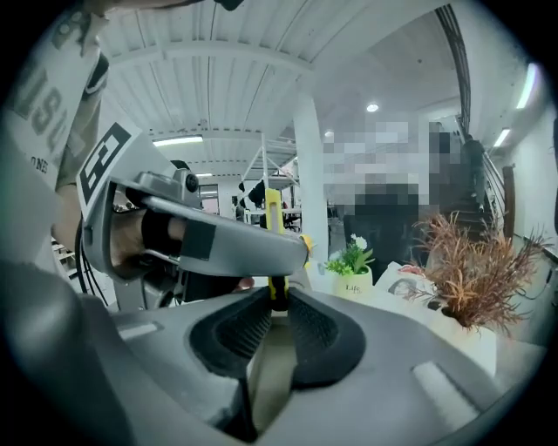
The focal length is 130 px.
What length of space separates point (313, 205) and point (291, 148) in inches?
34.01

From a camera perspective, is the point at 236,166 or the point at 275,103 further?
the point at 236,166

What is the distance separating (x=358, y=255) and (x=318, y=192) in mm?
1346

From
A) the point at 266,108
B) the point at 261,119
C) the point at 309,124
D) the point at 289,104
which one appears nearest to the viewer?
the point at 309,124

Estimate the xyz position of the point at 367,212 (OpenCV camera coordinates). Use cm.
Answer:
(50.7, -6.1, 67.1)

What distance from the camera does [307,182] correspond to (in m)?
1.557

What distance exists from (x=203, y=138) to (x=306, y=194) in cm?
259.1

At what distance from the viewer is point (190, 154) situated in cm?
323.7

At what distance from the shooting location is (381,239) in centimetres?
62.3

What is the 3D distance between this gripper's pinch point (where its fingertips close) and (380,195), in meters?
0.772

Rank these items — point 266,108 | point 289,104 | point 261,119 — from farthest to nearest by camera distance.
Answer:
point 261,119 > point 266,108 > point 289,104

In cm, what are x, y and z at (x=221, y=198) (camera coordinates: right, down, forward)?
(-209.2, -91.0, 462.6)

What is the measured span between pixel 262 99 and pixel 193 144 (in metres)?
2.161

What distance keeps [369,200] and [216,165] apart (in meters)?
5.060

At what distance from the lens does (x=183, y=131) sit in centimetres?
212.9

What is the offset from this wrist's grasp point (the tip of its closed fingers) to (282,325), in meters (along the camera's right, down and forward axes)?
(0.016, 0.159, 0.126)

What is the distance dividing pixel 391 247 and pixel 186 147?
4.342 meters

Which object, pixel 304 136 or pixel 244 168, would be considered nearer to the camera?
pixel 304 136

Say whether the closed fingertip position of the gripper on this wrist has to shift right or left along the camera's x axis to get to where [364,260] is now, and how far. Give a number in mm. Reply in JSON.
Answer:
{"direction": "right", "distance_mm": 247}

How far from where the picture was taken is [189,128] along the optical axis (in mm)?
2088

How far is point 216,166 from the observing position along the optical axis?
4.409 meters

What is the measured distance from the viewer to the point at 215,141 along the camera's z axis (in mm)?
2861

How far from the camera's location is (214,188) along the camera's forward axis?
4.524m

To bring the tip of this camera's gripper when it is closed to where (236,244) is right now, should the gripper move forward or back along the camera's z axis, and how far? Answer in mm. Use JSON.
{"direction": "back", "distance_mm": 41}

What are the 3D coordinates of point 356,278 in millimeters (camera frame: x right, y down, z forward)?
(214, 153, 319)

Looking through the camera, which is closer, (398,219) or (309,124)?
(398,219)

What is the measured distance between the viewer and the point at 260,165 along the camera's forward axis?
2.174 meters
